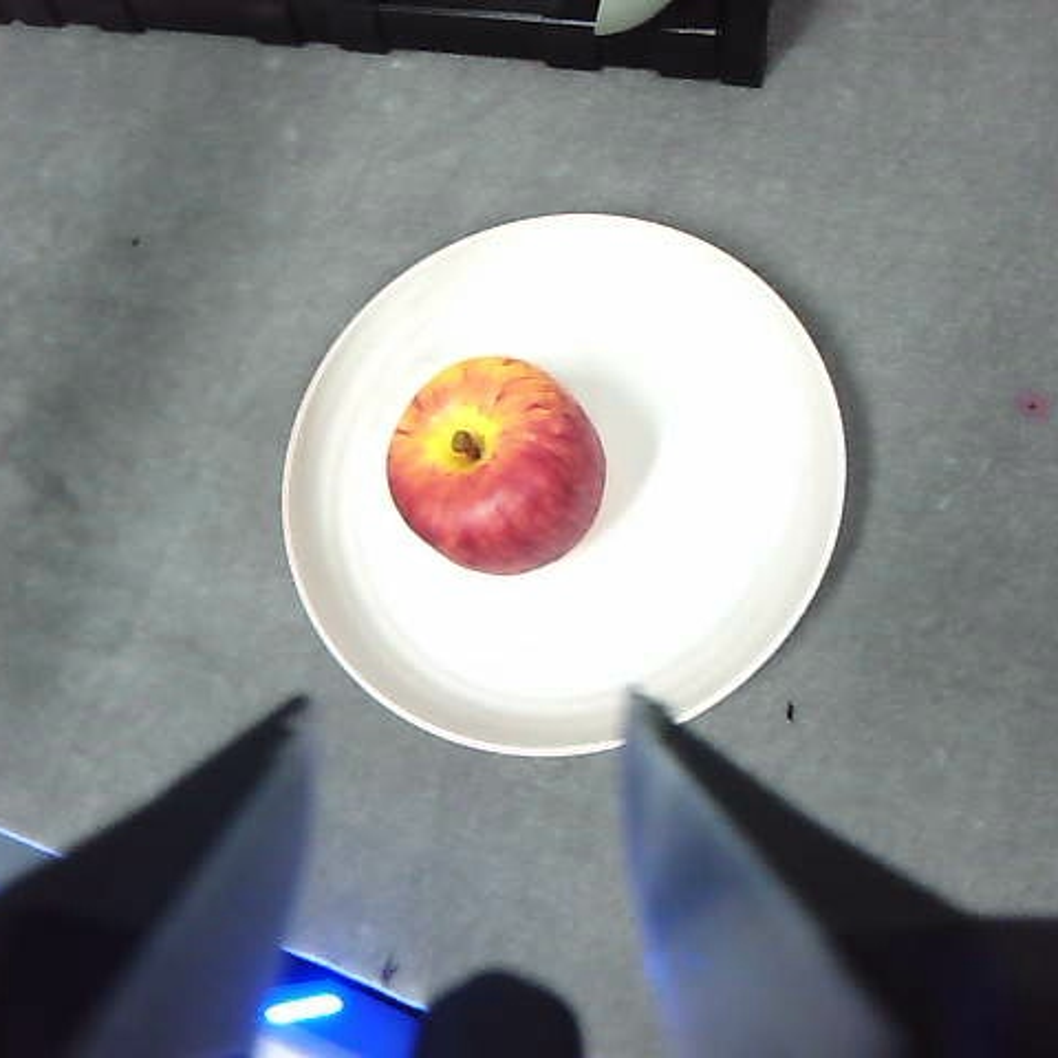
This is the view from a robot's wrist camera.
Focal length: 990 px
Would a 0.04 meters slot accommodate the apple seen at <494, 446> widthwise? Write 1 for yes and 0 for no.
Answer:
0
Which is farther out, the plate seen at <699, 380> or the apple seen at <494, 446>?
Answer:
Measured from the camera, the farther of the plate seen at <699, 380> and the apple seen at <494, 446> is the plate.
